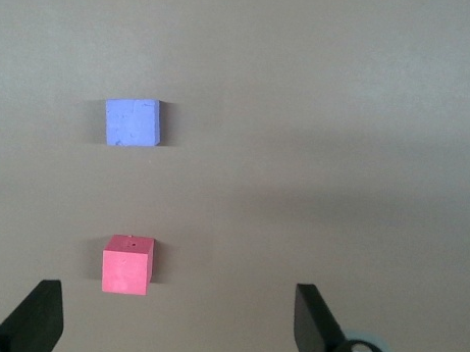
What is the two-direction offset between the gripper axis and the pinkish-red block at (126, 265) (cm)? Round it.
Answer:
9cm left, then 12cm down.
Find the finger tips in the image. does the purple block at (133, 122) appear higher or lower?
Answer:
Higher.
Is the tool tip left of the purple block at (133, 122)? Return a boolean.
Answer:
False
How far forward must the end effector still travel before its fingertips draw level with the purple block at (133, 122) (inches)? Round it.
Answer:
Roughly 14in.
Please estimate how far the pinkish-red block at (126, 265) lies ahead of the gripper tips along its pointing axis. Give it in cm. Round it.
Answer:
Roughly 35cm.
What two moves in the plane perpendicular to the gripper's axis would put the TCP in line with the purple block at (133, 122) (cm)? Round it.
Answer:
8cm left, then 7cm up.
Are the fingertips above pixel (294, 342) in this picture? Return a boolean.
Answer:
True.
